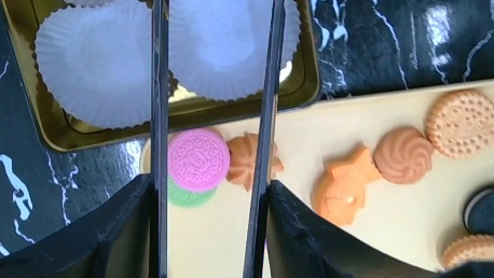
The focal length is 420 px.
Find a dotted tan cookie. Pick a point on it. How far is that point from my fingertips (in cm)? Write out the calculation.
Where the fingertips would meet: at (210, 186), depth ≈ 14.9 cm
Dotted tan cookie: at (463, 122), depth ≈ 28.8 cm
Ahead = object depth − fingertip depth = 28.8 − 14.9 = 13.9 cm
Right of the fingertips ≈ 17.2 cm
Down from the fingertips ≈ -2.6 cm
Total distance = √(ahead² + right² + down²) = √(13.9² + 17.2² + (-2.6)²) = 22.3 cm
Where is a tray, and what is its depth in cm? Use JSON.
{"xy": [28, 3], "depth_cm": 26.3}
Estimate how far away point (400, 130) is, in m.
0.295
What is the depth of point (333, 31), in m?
0.285
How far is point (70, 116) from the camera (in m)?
0.273
